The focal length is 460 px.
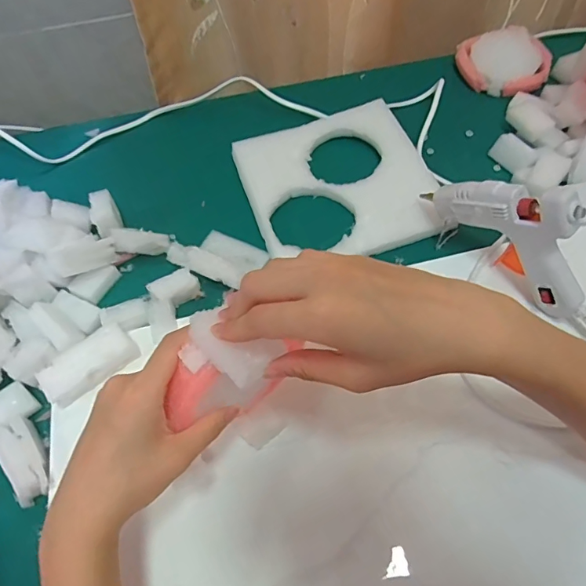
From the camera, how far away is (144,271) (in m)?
0.44

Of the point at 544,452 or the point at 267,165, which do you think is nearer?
the point at 544,452

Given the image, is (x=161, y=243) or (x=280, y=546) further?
(x=161, y=243)

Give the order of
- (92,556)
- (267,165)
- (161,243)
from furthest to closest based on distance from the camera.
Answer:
(267,165) → (161,243) → (92,556)

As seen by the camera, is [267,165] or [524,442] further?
[267,165]

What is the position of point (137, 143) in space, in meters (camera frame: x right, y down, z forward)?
(-0.184, -0.176, 0.557)

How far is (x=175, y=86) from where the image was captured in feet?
2.12

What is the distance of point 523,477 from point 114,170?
0.52 meters

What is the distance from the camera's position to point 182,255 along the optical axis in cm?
41.5

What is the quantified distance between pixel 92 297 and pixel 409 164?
33.0 cm

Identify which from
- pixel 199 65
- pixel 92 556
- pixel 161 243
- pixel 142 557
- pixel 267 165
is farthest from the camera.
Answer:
pixel 199 65

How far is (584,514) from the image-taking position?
0.977 ft

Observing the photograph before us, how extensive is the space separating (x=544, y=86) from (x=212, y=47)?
42.1 centimetres

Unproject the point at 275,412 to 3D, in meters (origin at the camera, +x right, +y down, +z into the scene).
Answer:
(-0.013, 0.090, 0.345)

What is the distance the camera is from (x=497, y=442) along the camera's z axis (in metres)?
0.33

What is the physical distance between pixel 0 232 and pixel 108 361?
0.573ft

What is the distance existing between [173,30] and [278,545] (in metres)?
0.60

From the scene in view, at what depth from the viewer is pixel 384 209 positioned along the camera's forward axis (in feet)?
1.46

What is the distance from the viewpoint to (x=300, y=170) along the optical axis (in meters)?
0.48

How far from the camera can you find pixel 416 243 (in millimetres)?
438

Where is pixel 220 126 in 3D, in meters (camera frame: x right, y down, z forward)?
(-0.089, -0.203, 0.573)

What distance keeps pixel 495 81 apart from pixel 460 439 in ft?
1.35

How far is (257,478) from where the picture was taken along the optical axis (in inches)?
12.80
